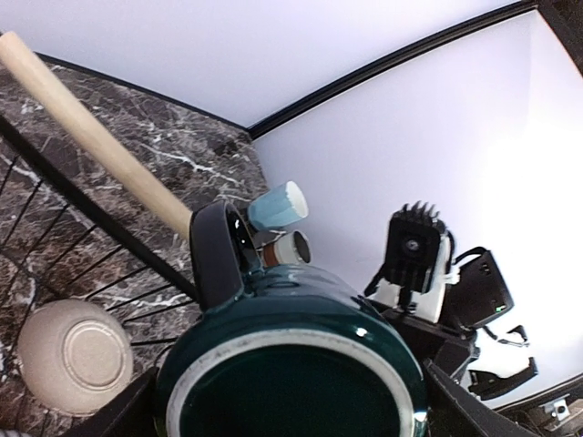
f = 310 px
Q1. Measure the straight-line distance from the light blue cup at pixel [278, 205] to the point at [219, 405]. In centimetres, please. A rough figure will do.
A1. They're about 56 centimetres apart.

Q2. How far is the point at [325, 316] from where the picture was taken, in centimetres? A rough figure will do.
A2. Roughly 7 centimetres.

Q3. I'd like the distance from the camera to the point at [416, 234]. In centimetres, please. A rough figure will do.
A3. Estimated at 18 centimetres.

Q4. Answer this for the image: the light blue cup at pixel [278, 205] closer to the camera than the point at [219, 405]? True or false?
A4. false

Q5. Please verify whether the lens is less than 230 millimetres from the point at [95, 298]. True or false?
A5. false

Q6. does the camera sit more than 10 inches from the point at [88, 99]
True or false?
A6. true

